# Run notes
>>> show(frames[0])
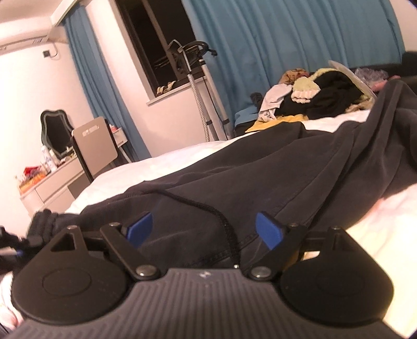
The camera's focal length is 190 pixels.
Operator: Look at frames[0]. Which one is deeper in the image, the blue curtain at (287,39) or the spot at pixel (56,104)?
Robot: The spot at pixel (56,104)
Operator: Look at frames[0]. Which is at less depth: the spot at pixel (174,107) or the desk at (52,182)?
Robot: The desk at (52,182)
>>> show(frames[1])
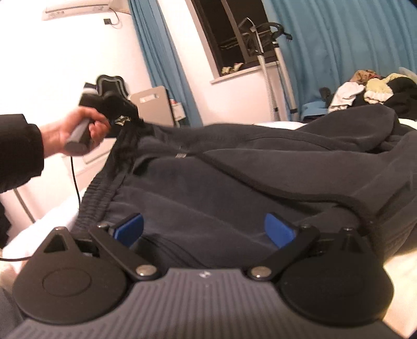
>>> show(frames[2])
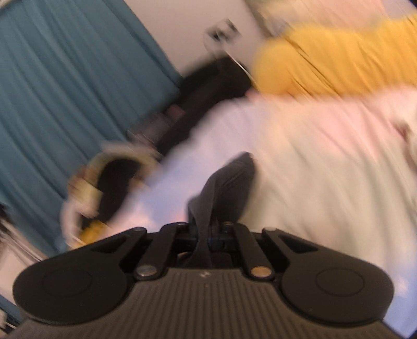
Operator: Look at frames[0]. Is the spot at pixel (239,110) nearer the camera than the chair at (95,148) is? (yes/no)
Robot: No
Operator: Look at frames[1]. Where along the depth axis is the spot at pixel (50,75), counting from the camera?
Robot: About 3.7ft
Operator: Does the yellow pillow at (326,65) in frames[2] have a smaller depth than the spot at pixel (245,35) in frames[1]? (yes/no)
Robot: Yes
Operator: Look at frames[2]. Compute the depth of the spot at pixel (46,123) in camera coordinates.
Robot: About 3.2ft
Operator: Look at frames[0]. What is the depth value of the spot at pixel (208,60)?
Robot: About 3.9ft
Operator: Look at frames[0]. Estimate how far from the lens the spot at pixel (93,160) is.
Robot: About 3.9ft
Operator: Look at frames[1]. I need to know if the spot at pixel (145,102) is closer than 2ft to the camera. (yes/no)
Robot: No
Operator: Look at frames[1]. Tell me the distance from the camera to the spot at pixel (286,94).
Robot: About 3.3ft
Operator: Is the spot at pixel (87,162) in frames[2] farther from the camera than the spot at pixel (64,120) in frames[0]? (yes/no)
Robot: No
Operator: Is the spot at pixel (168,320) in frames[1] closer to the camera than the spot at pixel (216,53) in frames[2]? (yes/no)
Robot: Yes
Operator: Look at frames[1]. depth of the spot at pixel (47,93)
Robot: About 3.7ft
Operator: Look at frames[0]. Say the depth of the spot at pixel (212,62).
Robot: About 4.0ft
